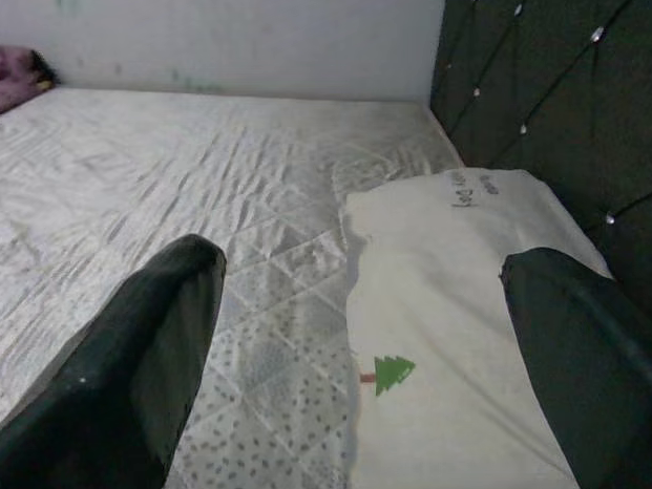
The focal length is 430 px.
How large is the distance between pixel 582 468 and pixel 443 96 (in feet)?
4.125

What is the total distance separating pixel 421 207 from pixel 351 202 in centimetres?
19.2

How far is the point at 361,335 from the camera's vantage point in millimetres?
463

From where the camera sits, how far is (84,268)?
0.675 metres

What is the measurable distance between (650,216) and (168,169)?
2.846ft

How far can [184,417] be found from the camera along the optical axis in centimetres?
8.1

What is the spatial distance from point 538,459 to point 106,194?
2.779ft

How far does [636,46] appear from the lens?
1.592ft

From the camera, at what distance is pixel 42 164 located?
0.959 meters

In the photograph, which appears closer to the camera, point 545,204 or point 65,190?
point 545,204

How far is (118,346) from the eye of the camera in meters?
0.059

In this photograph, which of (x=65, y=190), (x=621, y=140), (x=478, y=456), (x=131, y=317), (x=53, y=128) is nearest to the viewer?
(x=131, y=317)

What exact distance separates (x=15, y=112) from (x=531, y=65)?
1.308 meters

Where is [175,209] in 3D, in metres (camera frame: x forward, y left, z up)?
(0.826, 0.288, 0.067)

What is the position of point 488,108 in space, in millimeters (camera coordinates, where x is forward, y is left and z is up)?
(886, -338, 282)

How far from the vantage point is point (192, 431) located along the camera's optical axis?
46.2 cm

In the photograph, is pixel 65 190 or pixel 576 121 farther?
pixel 65 190

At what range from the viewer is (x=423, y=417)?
360mm

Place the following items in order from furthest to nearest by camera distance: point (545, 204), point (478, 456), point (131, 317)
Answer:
point (545, 204) > point (478, 456) > point (131, 317)

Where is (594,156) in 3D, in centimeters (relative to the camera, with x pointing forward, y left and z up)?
(55.0, -34.7, 11.3)

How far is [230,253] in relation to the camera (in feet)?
2.364

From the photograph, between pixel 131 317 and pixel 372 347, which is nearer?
pixel 131 317
